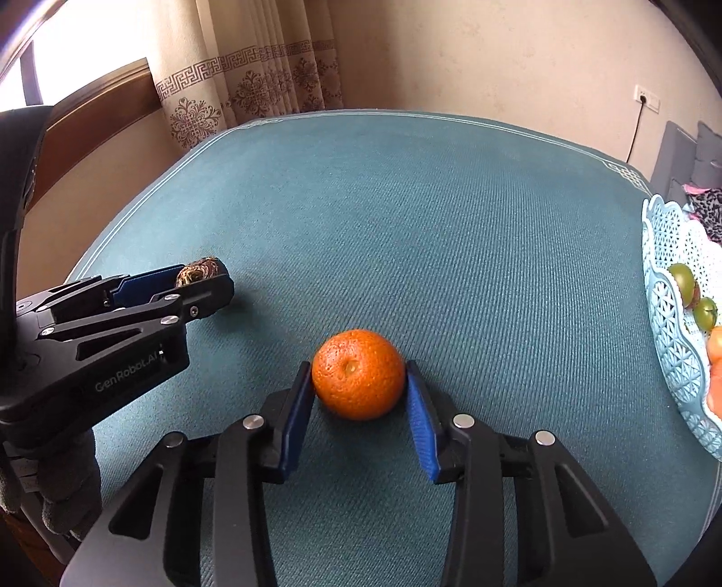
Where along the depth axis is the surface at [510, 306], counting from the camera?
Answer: 142 millimeters
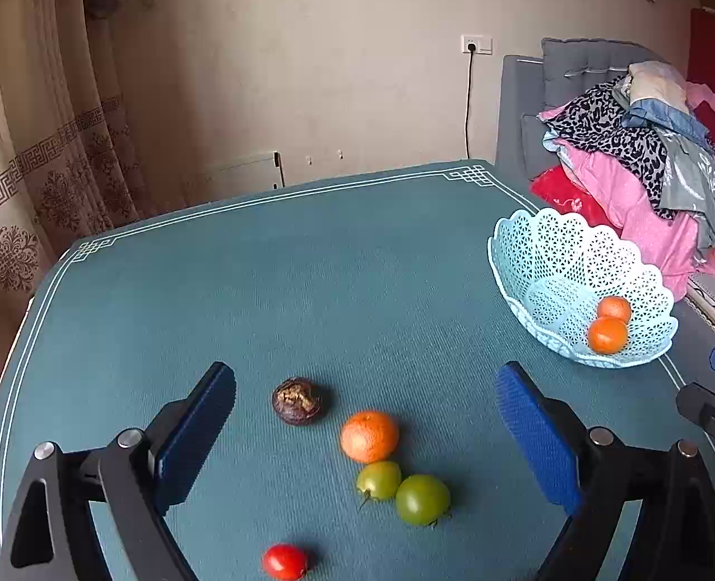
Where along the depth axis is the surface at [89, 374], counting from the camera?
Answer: 266 millimeters
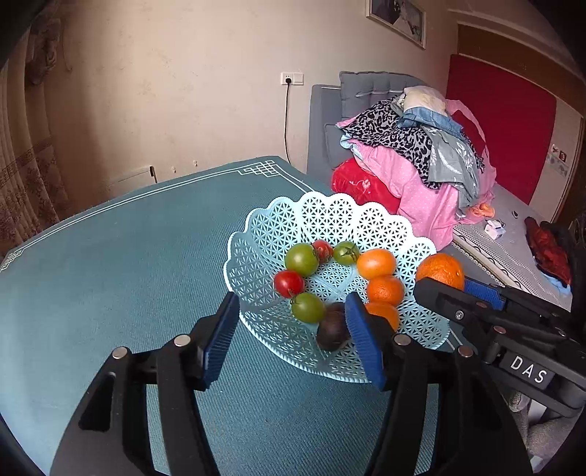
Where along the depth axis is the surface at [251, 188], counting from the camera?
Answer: 383 millimeters
